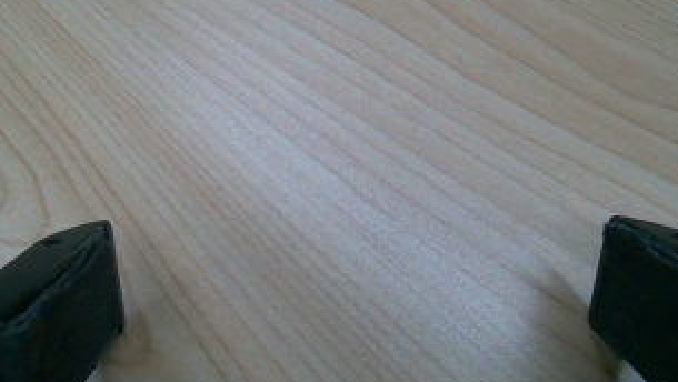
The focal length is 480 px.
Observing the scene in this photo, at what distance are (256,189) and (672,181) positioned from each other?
0.09 meters

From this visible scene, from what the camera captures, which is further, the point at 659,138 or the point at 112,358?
the point at 659,138

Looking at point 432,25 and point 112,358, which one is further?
point 432,25

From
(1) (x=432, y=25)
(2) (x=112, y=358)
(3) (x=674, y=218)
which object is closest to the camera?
(2) (x=112, y=358)

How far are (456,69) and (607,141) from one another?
0.04 metres

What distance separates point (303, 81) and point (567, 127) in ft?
0.21

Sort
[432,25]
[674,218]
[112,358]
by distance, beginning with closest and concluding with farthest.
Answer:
[112,358] < [674,218] < [432,25]

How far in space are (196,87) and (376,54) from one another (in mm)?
47

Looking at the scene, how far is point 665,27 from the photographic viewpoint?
0.451ft

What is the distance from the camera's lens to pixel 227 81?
4.80 inches

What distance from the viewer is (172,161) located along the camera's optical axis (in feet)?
0.36

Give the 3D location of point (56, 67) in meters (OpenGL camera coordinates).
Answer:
(-0.074, 0.032, -0.122)

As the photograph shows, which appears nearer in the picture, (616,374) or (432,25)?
(616,374)

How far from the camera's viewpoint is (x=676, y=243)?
73 millimetres

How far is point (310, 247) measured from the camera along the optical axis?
0.10 meters

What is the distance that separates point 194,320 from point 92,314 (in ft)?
0.08

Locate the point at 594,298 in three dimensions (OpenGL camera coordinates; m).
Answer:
(0.045, -0.019, -0.087)

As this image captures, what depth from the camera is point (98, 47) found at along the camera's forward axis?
0.13 m

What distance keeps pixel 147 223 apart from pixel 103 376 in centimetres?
3.2

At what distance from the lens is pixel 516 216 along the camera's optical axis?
0.352 feet

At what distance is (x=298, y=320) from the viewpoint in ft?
0.31

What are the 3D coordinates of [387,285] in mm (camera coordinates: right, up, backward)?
(10, -19, -99)

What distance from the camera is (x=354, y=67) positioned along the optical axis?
0.412 ft
